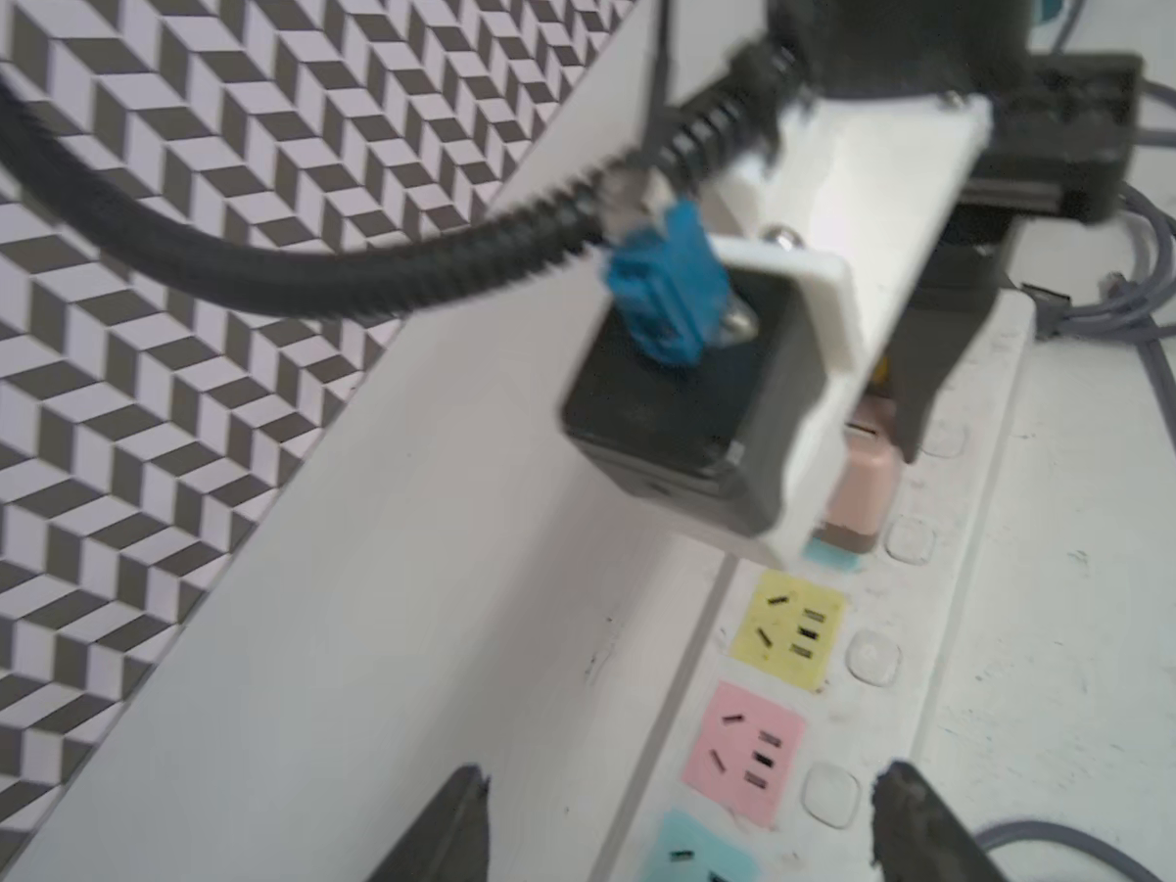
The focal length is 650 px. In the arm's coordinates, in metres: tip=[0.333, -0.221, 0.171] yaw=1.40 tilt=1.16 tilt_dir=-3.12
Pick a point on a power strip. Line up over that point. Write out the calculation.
Power strip: pixel (760, 872)
Going straight down, the gripper lands at: (863, 873)
Offset right in the image ≈ -0.029 m
Offset up in the image ≈ 0.000 m
Image right, in the arm's axes = (cos(yaw), sin(yaw)) = (cos(1.40), sin(1.40)) = (0.170, 0.985)
Image up, in the arm's axes = (-sin(yaw), cos(yaw)) = (-0.985, 0.170)
Move = offset right * image right + offset up * image up = -0.029 * (0.170, 0.985) + 0.000 * (-0.985, 0.170) = (-0.005, -0.029) m
New position = tip + move = (0.333, -0.221) + (-0.005, -0.029) = (0.328, -0.250) m
Distance to move = sqrt((-0.005)^2 + (-0.029)^2) = 0.029 m
Lined up to begin with (within 0.02 m)? 0.029 >= 0.02, so no
